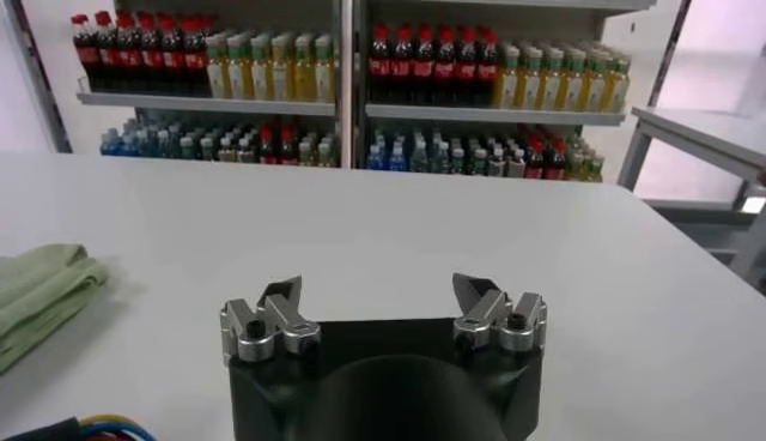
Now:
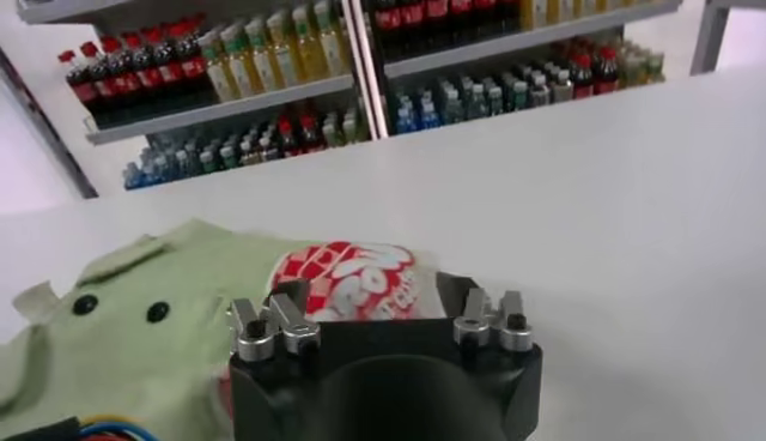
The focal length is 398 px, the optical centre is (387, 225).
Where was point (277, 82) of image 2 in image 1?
[268, 93]
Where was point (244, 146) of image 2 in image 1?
[224, 142]
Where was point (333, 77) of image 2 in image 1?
[319, 102]
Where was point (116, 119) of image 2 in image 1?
[111, 86]
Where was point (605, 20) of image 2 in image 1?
[560, 118]
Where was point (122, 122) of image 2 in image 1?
[115, 91]
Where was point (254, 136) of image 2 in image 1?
[236, 134]
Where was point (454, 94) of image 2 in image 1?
[422, 144]
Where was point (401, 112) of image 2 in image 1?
[373, 148]
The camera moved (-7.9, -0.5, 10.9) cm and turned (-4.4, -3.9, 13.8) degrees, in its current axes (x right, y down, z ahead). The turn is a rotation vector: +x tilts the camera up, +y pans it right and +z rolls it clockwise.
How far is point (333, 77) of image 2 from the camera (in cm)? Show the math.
Same point in image 1: (319, 102)
Lens distortion: small
With the camera's turn undone = (319, 102) rotated by (4.4, 3.9, -13.8) degrees = (314, 87)
Parallax in x = 314 - 333 = -19 px
Pixels from centre = 314 - 387 = -73 px
Depth = (focal length * move right - pixels from centre * move ahead) / parallax = (398 * (-7.9) - (-73) * 10.9) / (-19) = (-3144.2 - (-795.7)) / (-19) = -2348.5 / (-19) = 123.6 cm
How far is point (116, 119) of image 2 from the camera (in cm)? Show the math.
Same point in image 1: (111, 86)
Lens distortion: small
With the camera's turn undone = (111, 86) rotated by (4.4, 3.9, -13.8) degrees = (116, 124)
Parallax in y = 124 - 119 = 5 px, too small to triangulate
Depth by eye ~ 128.0 cm
